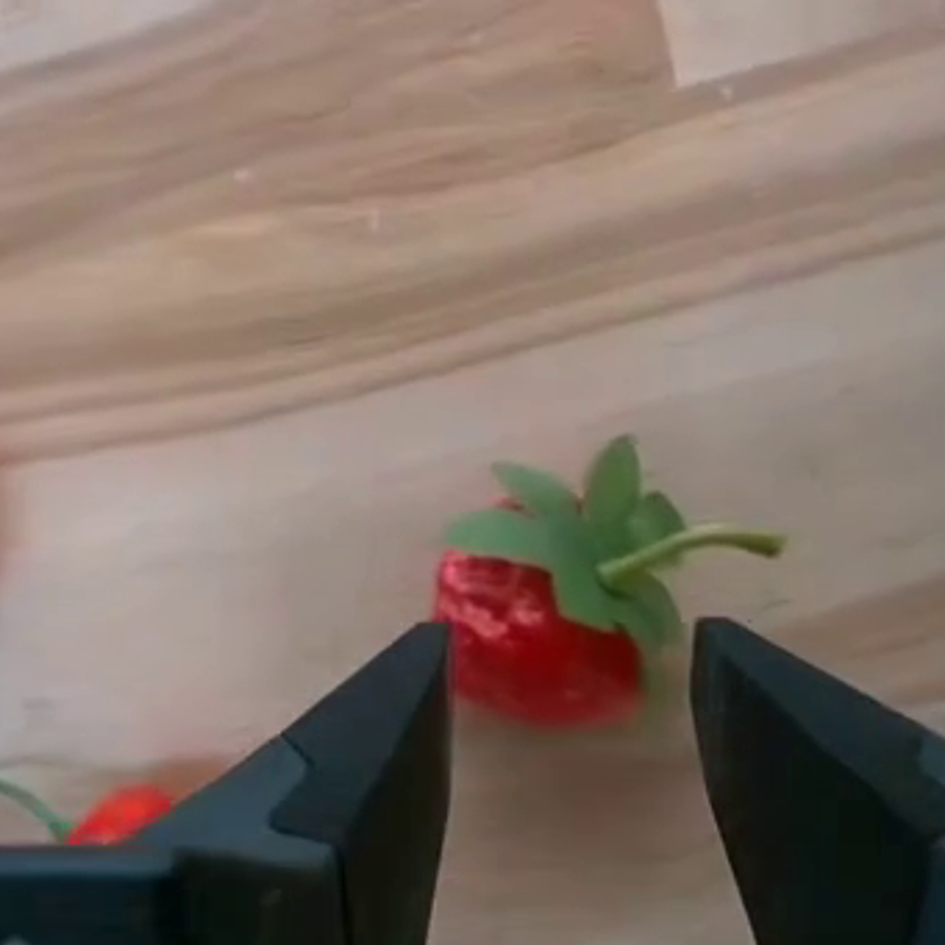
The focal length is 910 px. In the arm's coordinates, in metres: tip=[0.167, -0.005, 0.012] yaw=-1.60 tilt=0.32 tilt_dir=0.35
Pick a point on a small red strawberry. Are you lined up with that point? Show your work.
Small red strawberry: pixel (548, 626)
Where the gripper would land: (587, 636)
Gap right in the image ≈ -0.005 m
Gap up in the image ≈ 0.002 m
Image right, in the arm's axes = (cos(yaw), sin(yaw)) = (cos(-1.60), sin(-1.60)) = (-0.029, -1.000)
Image up, in the arm's axes = (-sin(yaw), cos(yaw)) = (1.000, -0.029)
Move = gap right × image right + gap up × image up = -0.005 × (-0.029, -1.000) + 0.002 × (1.000, -0.029) = (0.002, 0.005) m
Goal = tip + move = (0.167, -0.005) + (0.002, 0.005) = (0.169, 0.000) m
Distance to move = √(0.002² + 0.005²) = 0.005 m
Lined up (within 0.02 m)? 0.005 < 0.02, so yes
